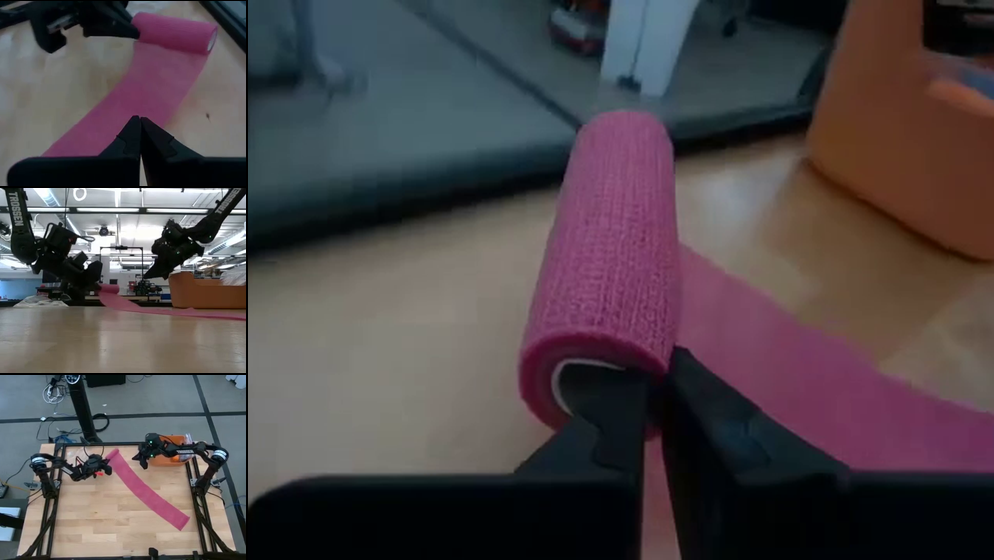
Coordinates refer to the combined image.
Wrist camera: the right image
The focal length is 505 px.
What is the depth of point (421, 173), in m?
0.230
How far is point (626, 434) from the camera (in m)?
0.067
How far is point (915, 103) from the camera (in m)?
0.283
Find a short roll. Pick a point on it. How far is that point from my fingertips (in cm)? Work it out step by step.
Where the fingertips would meet: pixel (650, 372), depth ≈ 11.0 cm
Short roll: pixel (608, 255), depth ≈ 10.7 cm
Forward = object depth − fingertip depth = 10.7 − 11.0 = -0.3 cm
Right of the fingertips ≈ -0.9 cm
Down from the fingertips ≈ -2.5 cm
Straight-line distance = √(forward² + right² + down²) = √((-0.3)² + (-0.9)² + (-2.5)²) = 2.7 cm
